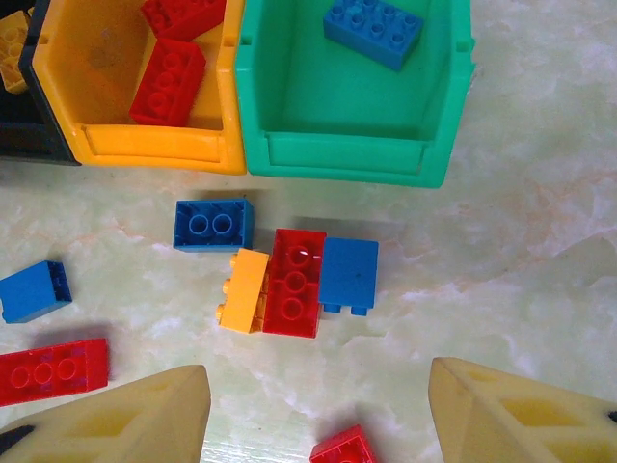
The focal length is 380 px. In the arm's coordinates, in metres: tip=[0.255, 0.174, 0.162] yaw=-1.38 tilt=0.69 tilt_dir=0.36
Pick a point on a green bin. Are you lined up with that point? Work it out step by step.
Green bin: at (336, 154)
Going straight down, the gripper lands at: (349, 346)
Offset right in the picture ≈ -0.001 m
Offset up in the picture ≈ 0.111 m
Picture right, in the arm's axes = (cos(yaw), sin(yaw)) = (cos(-1.38), sin(-1.38)) = (0.190, -0.982)
Picture up, in the arm's axes = (-sin(yaw), cos(yaw)) = (0.982, 0.190)
Move = offset right * picture right + offset up * picture up = -0.001 * (0.190, -0.982) + 0.111 * (0.982, 0.190) = (0.109, 0.022) m
New position = tip + move = (0.255, 0.174) + (0.109, 0.022) = (0.364, 0.196) m
Distance to move = sqrt(0.109^2 + 0.022^2) = 0.111 m
Lined up (within 0.02 m)? 0.111 >= 0.02, so no
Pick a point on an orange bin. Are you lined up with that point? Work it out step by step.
Orange bin: at (145, 145)
Going straight down, the gripper lands at: (349, 346)
Offset right in the picture ≈ -0.123 m
Offset up in the picture ≈ 0.128 m
Picture right, in the arm's axes = (cos(yaw), sin(yaw)) = (cos(-1.38), sin(-1.38)) = (0.190, -0.982)
Picture up, in the arm's axes = (-sin(yaw), cos(yaw)) = (0.982, 0.190)
Move = offset right * picture right + offset up * picture up = -0.123 * (0.190, -0.982) + 0.128 * (0.982, 0.190) = (0.102, 0.145) m
New position = tip + move = (0.255, 0.174) + (0.102, 0.145) = (0.357, 0.319) m
Distance to move = sqrt(0.102^2 + 0.145^2) = 0.177 m
Lined up (within 0.02 m)? 0.177 >= 0.02, so no
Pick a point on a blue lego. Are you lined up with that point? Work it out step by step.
Blue lego: at (373, 31)
Going straight down, the gripper lands at: (349, 346)
Offset right in the picture ≈ 0.027 m
Offset up in the picture ≈ 0.210 m
Picture right, in the arm's axes = (cos(yaw), sin(yaw)) = (cos(-1.38), sin(-1.38)) = (0.190, -0.982)
Picture up, in the arm's axes = (-sin(yaw), cos(yaw)) = (0.982, 0.190)
Move = offset right * picture right + offset up * picture up = 0.027 * (0.190, -0.982) + 0.210 * (0.982, 0.190) = (0.211, 0.013) m
New position = tip + move = (0.255, 0.174) + (0.211, 0.013) = (0.466, 0.187) m
Distance to move = sqrt(0.211^2 + 0.013^2) = 0.211 m
Lined up (within 0.02 m)? 0.211 >= 0.02, so no
